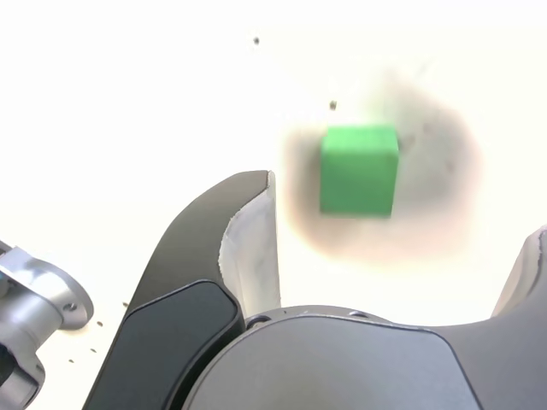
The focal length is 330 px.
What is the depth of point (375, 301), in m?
0.272
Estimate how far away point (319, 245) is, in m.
0.257
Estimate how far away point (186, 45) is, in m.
0.203
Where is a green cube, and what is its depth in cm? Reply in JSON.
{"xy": [360, 155], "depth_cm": 17.1}
